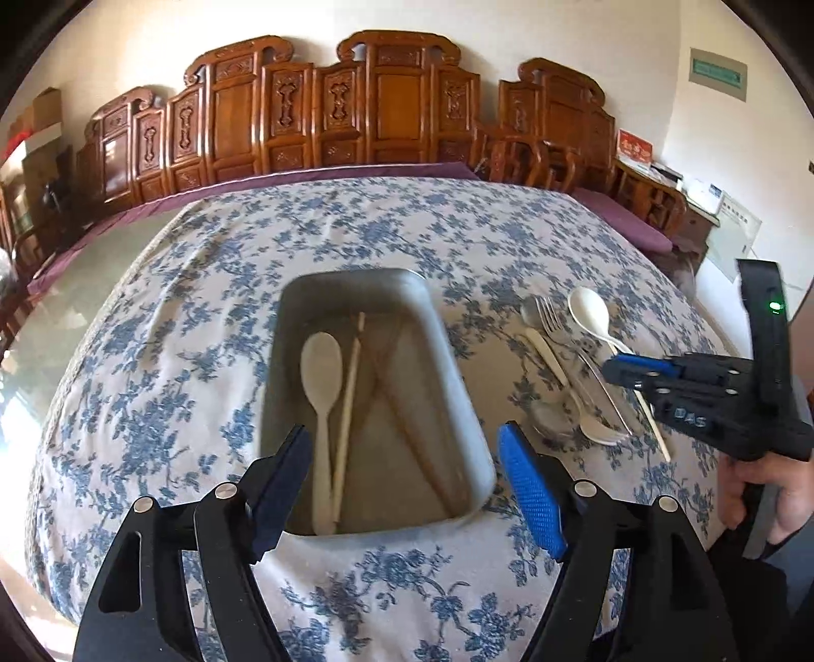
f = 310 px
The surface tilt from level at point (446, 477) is 2°.
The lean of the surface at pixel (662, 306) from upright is 90°.
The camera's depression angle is 44°.
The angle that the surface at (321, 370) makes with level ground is 20°.
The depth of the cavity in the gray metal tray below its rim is 49mm.
